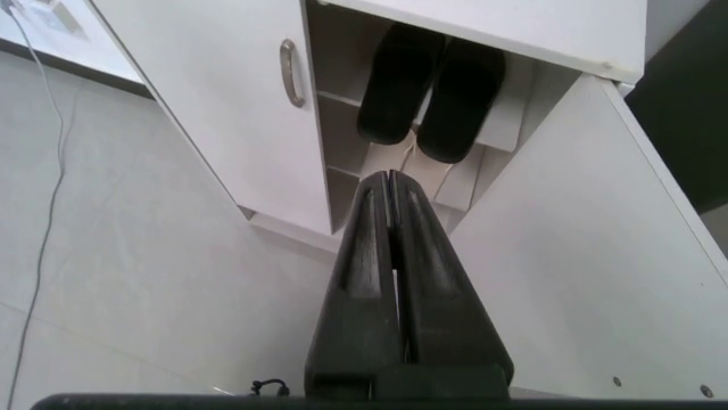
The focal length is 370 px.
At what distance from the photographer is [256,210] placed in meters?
1.036

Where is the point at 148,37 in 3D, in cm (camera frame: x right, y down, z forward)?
(-28.1, -22.1, 49.5)

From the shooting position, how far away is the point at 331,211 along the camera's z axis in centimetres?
89.3

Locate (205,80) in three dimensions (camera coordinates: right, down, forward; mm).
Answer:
(-224, -179, 541)

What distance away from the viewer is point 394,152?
29.26 inches

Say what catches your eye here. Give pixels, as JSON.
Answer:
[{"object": "black slippers", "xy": [437, 97]}]

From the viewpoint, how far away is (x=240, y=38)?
0.433 metres

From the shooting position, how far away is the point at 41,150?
1.197 m

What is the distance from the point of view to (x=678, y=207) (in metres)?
0.262

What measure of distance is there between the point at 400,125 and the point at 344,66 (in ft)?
0.476

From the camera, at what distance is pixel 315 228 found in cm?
97.0

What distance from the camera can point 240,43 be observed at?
44.1 cm
